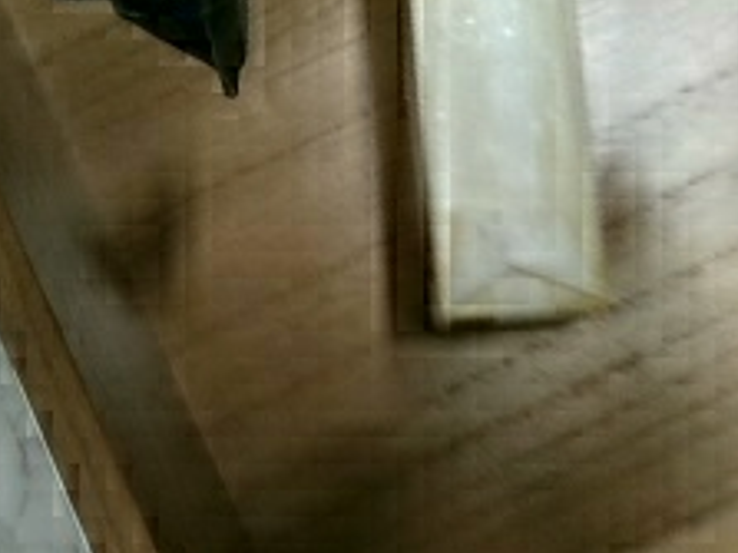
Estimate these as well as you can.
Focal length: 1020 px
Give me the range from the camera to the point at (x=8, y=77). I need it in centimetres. In camera coordinates, the point at (x=8, y=77) has a depth of 19.8 centimetres.
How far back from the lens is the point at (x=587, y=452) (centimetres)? The range from the camera to the point at (x=587, y=452) is 22.1 centimetres.
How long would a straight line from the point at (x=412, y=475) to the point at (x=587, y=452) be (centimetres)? distance from the point at (x=412, y=475) to the point at (x=587, y=452) is roughly 3.7 centimetres
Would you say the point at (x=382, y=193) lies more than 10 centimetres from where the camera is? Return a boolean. True
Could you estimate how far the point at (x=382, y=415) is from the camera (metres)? Along the camera's viewing axis, the point at (x=382, y=415) is 0.222 metres out.
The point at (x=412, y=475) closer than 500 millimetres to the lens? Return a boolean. True
